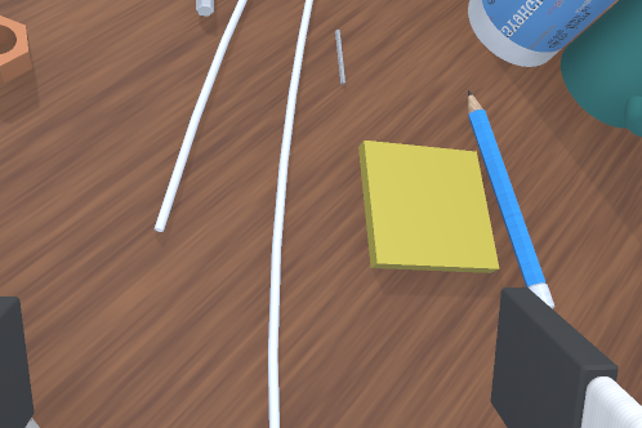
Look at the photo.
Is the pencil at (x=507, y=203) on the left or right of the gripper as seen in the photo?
right

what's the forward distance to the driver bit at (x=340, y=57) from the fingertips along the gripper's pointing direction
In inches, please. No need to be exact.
9 inches from the fingertips.

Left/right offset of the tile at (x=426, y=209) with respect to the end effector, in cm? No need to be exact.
8 centimetres to the right, more or less.

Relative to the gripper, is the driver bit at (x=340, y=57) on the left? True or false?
False.

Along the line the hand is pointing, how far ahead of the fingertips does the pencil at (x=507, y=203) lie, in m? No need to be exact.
0.19 metres more.

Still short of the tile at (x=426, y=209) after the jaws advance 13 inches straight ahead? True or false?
False.

